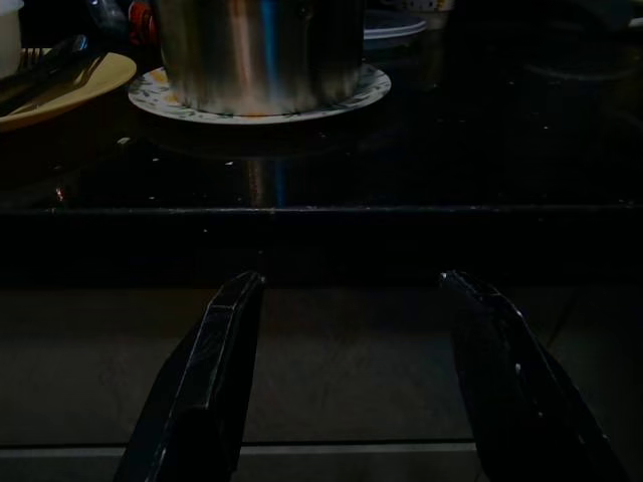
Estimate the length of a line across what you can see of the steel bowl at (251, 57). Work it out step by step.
Real span ≈ 13.5 cm
Endpoints: (163, 57), (361, 57)
Span in pixels = 361 - 163 = 198 px
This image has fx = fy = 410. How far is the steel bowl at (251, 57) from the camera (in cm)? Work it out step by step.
Depth = focal length · real span / span in pixels = 410 · 13.5 / 198 = 28.0 cm
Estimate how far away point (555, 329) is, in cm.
26.2
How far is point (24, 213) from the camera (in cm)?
18.6
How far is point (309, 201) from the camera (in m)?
0.190
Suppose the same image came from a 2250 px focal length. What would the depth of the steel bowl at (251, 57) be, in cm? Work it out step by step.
Depth = focal length · real span / span in pixels = 2250 · 13.5 / 198 = 153.4 cm
